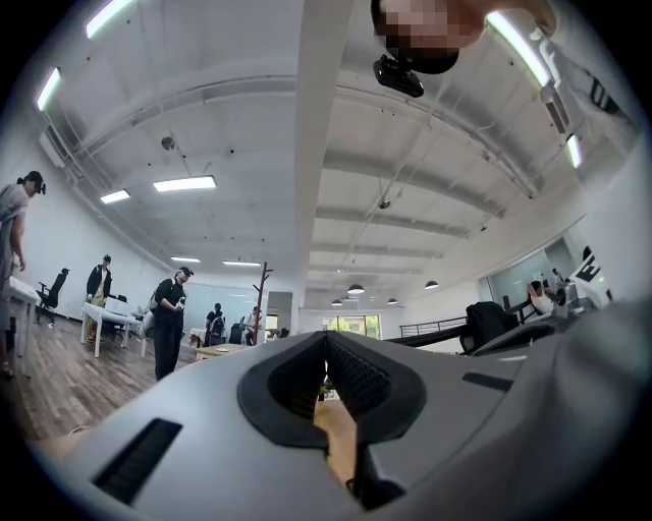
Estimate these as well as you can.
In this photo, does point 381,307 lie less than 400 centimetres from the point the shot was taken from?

No.

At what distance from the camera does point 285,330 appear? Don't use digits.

Five hundred thirty-nine centimetres.

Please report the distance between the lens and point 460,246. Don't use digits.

Four hundred ninety-five centimetres.

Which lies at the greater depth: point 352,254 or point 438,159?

Point 352,254.

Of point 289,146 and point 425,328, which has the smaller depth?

Point 289,146.

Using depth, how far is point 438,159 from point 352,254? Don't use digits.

Four hundred one centimetres.

